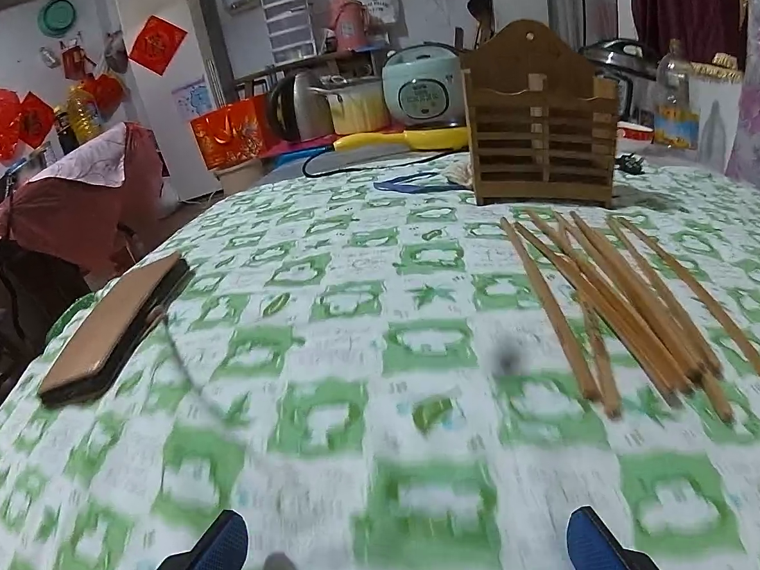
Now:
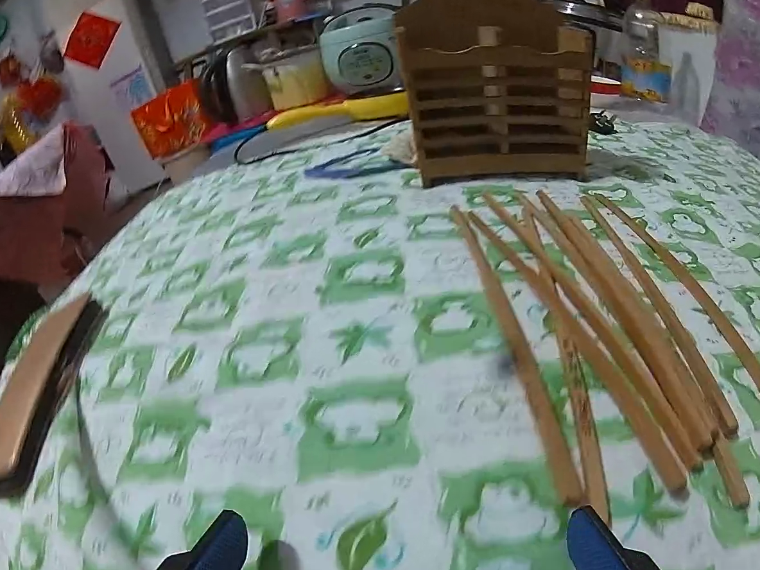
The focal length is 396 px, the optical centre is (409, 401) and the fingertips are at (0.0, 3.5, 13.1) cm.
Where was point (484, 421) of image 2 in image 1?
[525, 346]
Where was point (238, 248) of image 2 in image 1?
[320, 234]
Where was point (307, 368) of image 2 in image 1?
[389, 309]
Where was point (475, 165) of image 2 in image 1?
[521, 189]
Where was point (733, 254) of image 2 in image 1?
[731, 266]
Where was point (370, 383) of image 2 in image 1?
[439, 320]
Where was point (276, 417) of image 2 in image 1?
[363, 336]
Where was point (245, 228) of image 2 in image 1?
[325, 221]
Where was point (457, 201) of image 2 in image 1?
[505, 215]
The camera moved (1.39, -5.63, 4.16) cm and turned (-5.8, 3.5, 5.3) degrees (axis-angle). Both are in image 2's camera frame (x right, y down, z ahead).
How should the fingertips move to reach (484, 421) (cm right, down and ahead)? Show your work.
Same point in image 1: (525, 346)
Lens distortion: small
Corrected for the turn = (525, 346) rotated by (5.8, -3.5, -5.3) degrees = (494, 296)
Parallax in y = 296 - 421 = -125 px
Pixels from centre = 296 - 401 = -105 px
Depth = (focal length * move down - pixels from centre * move ahead) / parallax = (396 * (-5.63) - (-105) * 4.16) / (-125) = (-2229.48 - (-436.8)) / (-125) = -1792.68 / (-125) = 14.3 cm
Right of the camera = (x - centre x) * depth / focal length = (484 - 409) * 14.3 / 396 = 2.7 cm
Down from the camera = (y - centre y) * depth / focal length = (421 - 401) * 14.3 / 396 = 0.7 cm
From the fingertips = (right, down, depth) - fingertips = (2.7, 0.7, 14.3) - (0.0, 3.5, 13.1) = (2.7, -2.8, 1.2) cm
If I closed now, would that point be between the fingertips? no
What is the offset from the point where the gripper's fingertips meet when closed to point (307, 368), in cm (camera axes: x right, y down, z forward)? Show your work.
Same point in image 1: (389, 309)
Lens distortion: small
Corrected for the turn = (389, 309) rotated by (5.8, -3.5, -5.3) degrees = (353, 268)
Parallax in y = 268 - 368 = -100 px
Pixels from centre = 268 - 401 = -133 px
Depth = (focal length * move down - pixels from centre * move ahead) / parallax = (396 * (-5.63) - (-133) * 4.16) / (-100) = (-2229.48 - (-553.28)) / (-100) = -1676.2 / (-100) = 16.8 cm
Right of the camera = (x - centre x) * depth / focal length = (307 - 409) * 16.8 / 396 = -4.3 cm
Down from the camera = (y - centre y) * depth / focal length = (368 - 401) * 16.8 / 396 = -1.4 cm
From the fingertips = (right, down, depth) - fingertips = (-4.3, -1.4, 16.8) - (0.0, 3.5, 13.1) = (-4.3, -4.9, 3.7) cm
If I closed now, would that point be between the fingertips? no
